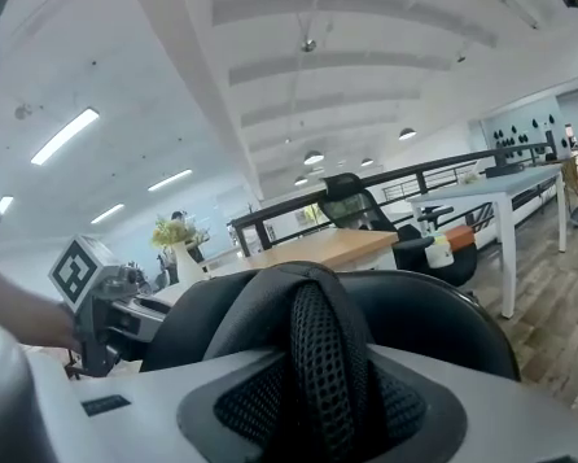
Question: How far away from the viewer does the surface at 263,154 sit? Measure in m.
Answer: It's roughly 6.97 m from the lens.

Question: How far away from the viewer does the surface at 373,99 sit? Measure in m.
Answer: It's roughly 5.14 m from the lens.

Question: How far away from the viewer does the surface at 373,258 sit? Measure in m.
Answer: It's roughly 0.51 m from the lens.

Question: How far away from the viewer does the surface at 347,189 sit? Measure in m.
Answer: It's roughly 1.31 m from the lens.

Question: How far away from the viewer does the surface at 255,129 sit? Measure in m.
Answer: It's roughly 5.36 m from the lens.

